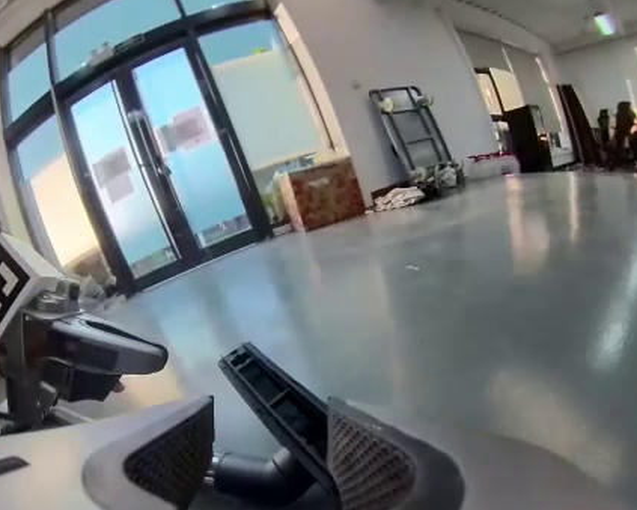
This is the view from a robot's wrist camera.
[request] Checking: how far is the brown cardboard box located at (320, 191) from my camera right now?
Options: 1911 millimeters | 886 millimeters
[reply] 1911 millimeters
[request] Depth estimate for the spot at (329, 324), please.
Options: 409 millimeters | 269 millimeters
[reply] 409 millimeters
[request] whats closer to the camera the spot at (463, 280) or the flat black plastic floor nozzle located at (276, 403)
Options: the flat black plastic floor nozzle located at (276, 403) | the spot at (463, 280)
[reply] the flat black plastic floor nozzle located at (276, 403)
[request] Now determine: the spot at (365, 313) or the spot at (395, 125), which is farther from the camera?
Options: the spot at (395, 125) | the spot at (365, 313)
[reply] the spot at (395, 125)
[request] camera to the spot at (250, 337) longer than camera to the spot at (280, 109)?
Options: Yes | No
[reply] No
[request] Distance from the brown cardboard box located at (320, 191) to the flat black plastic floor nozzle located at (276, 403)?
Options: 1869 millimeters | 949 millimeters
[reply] 1869 millimeters
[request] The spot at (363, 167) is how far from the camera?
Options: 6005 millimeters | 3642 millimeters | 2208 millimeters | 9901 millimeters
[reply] 2208 millimeters
